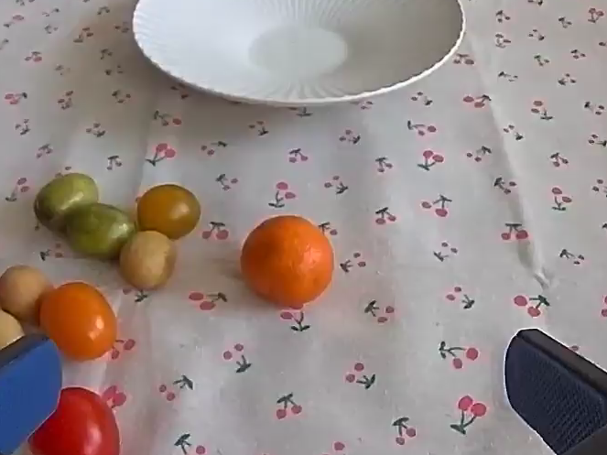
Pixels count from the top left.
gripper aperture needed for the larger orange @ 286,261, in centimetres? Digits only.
4.1
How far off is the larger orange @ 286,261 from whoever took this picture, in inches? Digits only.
11.6
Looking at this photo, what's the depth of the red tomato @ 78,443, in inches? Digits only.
9.5
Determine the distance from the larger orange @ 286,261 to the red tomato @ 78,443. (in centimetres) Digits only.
11.7
